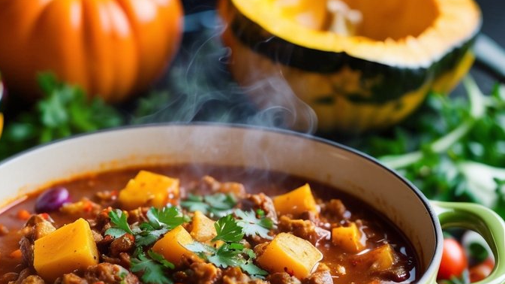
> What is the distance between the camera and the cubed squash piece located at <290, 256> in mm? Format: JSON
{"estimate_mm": 761}
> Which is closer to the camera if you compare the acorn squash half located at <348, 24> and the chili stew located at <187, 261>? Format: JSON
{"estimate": "chili stew"}
